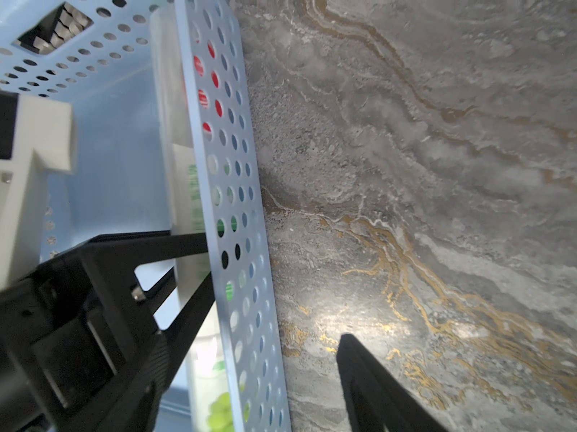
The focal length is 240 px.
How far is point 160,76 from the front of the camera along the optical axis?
135 mm

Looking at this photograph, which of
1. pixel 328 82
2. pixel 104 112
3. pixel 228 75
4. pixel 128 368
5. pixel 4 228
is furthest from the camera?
pixel 104 112

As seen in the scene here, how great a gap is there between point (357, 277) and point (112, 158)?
0.241 m

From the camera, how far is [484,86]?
0.473ft

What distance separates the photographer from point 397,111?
0.154 metres

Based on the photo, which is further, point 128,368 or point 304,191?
point 304,191

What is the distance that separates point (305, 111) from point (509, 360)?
0.179 meters

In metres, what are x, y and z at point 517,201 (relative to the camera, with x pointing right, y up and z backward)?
(0.119, 0.007, -0.145)

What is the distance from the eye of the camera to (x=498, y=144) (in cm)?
14.5

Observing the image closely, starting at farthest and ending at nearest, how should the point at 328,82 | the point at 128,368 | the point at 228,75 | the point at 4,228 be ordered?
1. the point at 328,82
2. the point at 228,75
3. the point at 4,228
4. the point at 128,368

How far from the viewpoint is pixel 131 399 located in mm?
64

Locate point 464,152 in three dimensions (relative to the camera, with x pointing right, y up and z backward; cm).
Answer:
(9.6, 3.3, -14.9)

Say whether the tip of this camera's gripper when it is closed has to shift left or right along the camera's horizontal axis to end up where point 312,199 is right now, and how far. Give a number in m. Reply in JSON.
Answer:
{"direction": "right", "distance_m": 0.028}

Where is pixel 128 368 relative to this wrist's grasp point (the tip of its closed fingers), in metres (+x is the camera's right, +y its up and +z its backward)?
(-0.037, 0.005, 0.026)

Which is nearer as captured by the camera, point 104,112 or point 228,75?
point 228,75

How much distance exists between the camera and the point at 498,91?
14.3 cm

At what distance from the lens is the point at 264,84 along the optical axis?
173mm

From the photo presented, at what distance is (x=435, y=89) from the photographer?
0.149 metres

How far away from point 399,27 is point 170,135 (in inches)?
5.77

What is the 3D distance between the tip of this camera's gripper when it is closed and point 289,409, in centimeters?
13.5

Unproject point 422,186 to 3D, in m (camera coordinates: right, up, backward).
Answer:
(0.077, 0.017, -0.155)

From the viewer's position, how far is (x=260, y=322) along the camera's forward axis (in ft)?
0.491

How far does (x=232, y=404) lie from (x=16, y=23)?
0.251 meters

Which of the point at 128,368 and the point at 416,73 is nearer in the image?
the point at 128,368

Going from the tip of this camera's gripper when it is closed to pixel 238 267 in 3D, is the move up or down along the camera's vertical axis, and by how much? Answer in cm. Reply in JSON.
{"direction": "up", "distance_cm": 2.4}

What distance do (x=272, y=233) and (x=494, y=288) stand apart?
0.132m

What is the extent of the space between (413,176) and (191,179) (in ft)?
0.433
